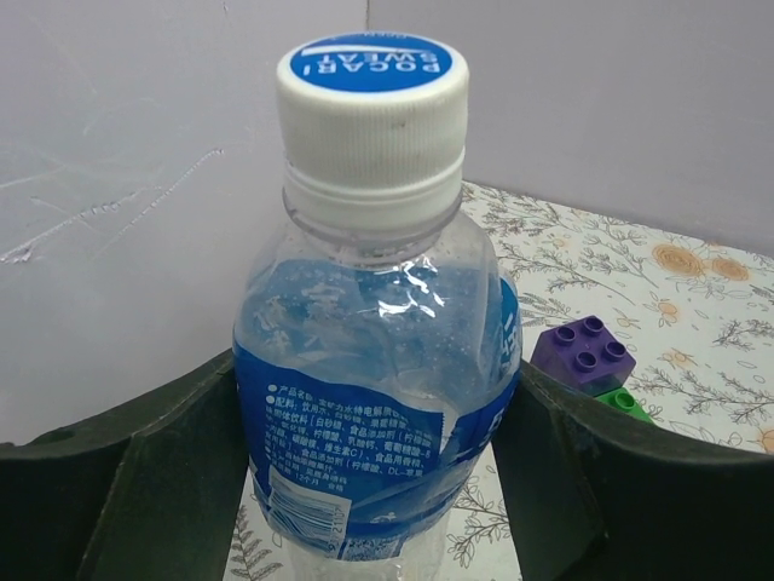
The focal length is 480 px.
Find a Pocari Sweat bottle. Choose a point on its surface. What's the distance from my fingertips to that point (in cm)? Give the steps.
Where the fingertips would meet: pixel (373, 352), depth ≈ 14.9 cm
Pocari Sweat bottle: pixel (377, 333), depth ≈ 9.1 cm
Forward = object depth − fingertip depth = 9.1 − 14.9 = -5.8 cm
Right of the fingertips ≈ 0.1 cm
Down from the fingertips ≈ -1.1 cm
Total distance = √(forward² + right² + down²) = √((-5.8)² + 0.1² + (-1.1)²) = 5.9 cm
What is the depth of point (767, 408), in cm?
28.5
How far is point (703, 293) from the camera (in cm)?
35.8
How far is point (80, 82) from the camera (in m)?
0.160
